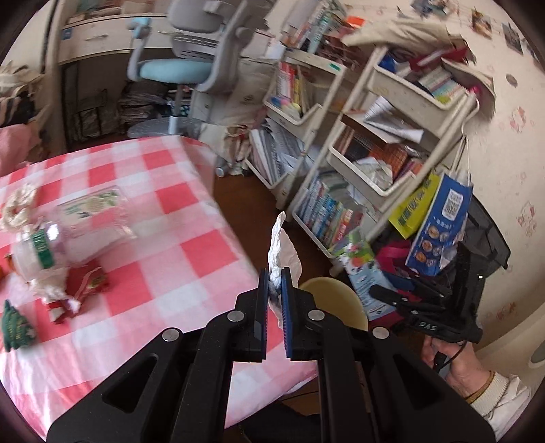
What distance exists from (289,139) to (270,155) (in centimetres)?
11.0

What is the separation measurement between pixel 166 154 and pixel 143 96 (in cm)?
114.3

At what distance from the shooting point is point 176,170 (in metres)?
0.326

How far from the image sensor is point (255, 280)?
0.787ft

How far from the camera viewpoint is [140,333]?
15.5 centimetres

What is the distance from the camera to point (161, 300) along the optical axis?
0.616 ft

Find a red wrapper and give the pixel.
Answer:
(85, 283)

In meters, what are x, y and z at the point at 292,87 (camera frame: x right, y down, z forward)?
(0.083, -0.524, 0.698)

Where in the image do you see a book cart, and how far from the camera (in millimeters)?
[382, 143], 451 millimeters

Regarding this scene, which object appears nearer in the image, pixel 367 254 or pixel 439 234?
pixel 367 254

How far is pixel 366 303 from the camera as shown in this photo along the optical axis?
23.3 cm

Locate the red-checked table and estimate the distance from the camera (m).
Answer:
[177, 239], 0.245 m

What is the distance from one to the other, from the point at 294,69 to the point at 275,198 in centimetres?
61.8

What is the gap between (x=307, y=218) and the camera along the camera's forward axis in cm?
85.0

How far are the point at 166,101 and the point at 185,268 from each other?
139.2 centimetres

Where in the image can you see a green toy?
[14, 324]

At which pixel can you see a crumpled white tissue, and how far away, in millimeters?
[281, 245], 132 millimeters

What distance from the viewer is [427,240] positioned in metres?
0.431

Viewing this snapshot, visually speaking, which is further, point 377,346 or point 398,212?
point 398,212

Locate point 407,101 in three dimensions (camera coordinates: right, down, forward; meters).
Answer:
(0.369, -0.326, 0.409)

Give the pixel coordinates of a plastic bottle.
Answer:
[34,249]

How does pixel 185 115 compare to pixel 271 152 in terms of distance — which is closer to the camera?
pixel 271 152

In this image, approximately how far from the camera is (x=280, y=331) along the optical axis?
20.2 cm
